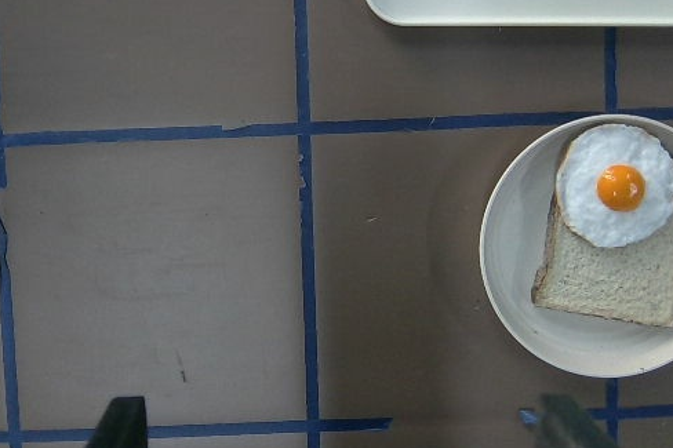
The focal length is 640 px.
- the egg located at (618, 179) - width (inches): 3.5
